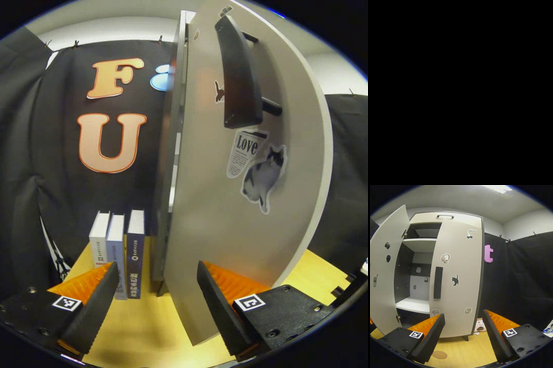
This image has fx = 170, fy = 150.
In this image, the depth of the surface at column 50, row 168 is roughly 56 cm.
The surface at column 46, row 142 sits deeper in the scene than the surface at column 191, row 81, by 30 cm.
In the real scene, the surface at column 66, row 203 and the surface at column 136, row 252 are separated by 57 cm, point to point.
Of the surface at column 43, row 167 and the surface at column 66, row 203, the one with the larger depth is the surface at column 66, row 203.
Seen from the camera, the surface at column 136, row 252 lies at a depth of 30 cm.
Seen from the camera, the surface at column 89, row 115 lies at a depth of 57 cm.
